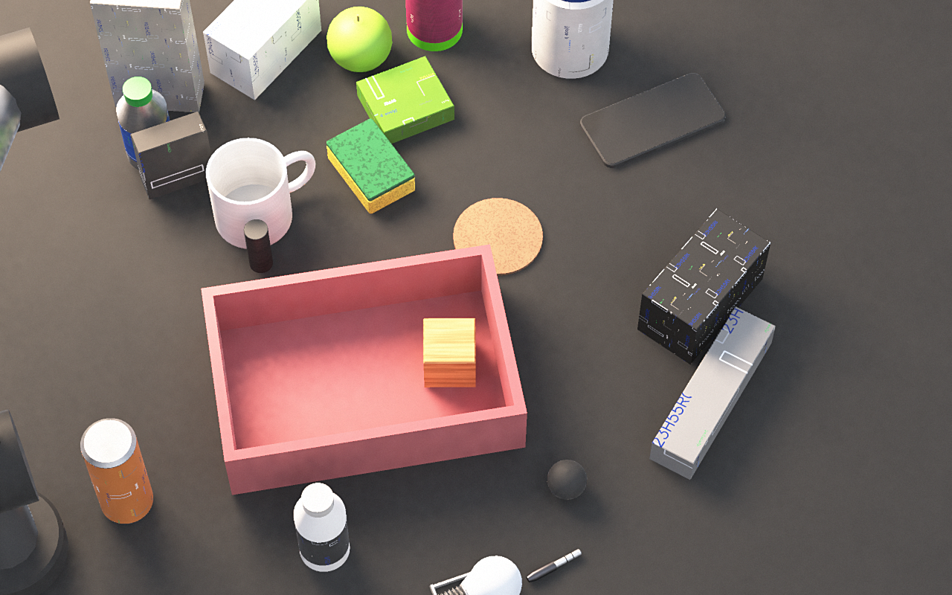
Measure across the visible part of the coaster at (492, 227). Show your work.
Physical span ~ 9.6 cm
Edges: (464, 210), (536, 256)
Span in pixels = sqrt((536 - 464)**2 + (256 - 210)**2) = 85 px
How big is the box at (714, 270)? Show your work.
Physical span ~ 15.0 cm
Edges: (656, 341), (749, 230)
Span in pixels = sqrt((749 - 656)**2 + (341 - 230)**2) = 145 px
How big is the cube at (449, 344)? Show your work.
Physical span ~ 7.1 cm
Edges: (449, 318), (449, 387)
Span in pixels = 387 - 318 = 69 px
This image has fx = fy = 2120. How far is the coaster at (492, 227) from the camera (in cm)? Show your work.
Depth = focal length * physical span / span in pixels = 2120 * 9.6 / 85 = 239.4 cm
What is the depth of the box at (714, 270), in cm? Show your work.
Depth = focal length * physical span / span in pixels = 2120 * 15.0 / 145 = 219.3 cm
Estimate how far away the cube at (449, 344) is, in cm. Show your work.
Depth = focal length * physical span / span in pixels = 2120 * 7.1 / 69 = 218.1 cm
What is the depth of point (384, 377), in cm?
219.6
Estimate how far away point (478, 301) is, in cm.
224.3
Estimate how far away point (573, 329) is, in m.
2.229
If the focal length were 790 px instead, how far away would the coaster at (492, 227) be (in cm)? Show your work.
Depth = focal length * physical span / span in pixels = 790 * 9.6 / 85 = 89.2 cm
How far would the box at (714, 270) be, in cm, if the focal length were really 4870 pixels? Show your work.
Depth = focal length * physical span / span in pixels = 4870 * 15.0 / 145 = 503.8 cm
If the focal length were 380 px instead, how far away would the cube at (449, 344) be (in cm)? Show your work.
Depth = focal length * physical span / span in pixels = 380 * 7.1 / 69 = 39.1 cm
